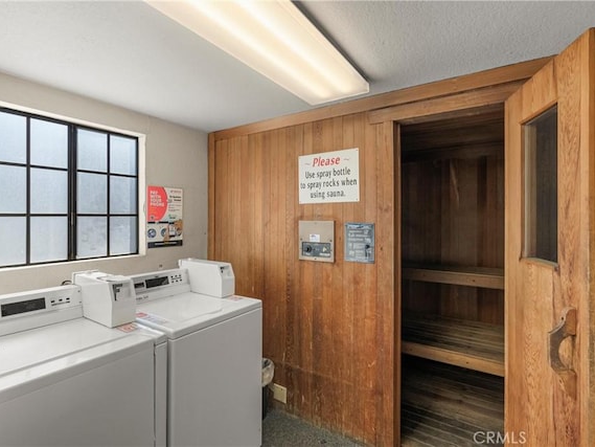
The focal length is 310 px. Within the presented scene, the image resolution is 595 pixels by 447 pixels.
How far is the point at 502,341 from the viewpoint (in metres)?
2.36

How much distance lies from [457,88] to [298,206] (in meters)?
1.25

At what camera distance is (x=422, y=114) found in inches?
74.3

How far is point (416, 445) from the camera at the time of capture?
209 centimetres

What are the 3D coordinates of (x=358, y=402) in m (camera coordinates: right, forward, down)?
(0.41, 2.10, 1.21)

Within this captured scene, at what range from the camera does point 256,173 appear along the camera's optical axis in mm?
2575

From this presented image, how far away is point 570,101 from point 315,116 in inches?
58.7

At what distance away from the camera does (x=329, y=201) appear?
7.27ft

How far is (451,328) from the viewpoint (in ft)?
8.85

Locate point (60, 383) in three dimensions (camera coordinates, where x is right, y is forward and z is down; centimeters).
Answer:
(-82, 105, 55)

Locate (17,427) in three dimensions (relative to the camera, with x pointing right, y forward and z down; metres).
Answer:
(-0.89, 0.96, 0.65)

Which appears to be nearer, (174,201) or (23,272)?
(23,272)

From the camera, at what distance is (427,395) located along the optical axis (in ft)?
8.73

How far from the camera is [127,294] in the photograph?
1.50 m

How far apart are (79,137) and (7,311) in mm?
1260

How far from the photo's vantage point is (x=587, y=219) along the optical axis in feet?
2.99

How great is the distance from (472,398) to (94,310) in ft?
9.43

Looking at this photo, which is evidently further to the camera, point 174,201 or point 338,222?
point 174,201

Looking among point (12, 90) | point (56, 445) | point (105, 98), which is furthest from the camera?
point (105, 98)

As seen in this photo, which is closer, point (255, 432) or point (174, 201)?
point (255, 432)

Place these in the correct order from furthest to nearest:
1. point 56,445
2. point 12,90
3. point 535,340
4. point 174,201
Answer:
point 174,201 > point 12,90 > point 535,340 > point 56,445

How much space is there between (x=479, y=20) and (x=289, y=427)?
2.63 metres

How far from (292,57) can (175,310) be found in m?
1.43
